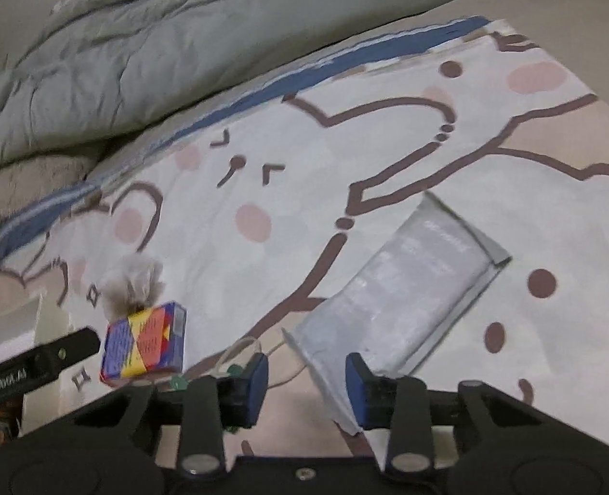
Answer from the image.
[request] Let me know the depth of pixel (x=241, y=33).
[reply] 48.2cm
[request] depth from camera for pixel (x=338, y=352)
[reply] 20.6cm
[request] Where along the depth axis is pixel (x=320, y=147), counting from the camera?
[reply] 33.2cm
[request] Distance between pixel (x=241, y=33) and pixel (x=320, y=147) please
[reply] 30.4cm
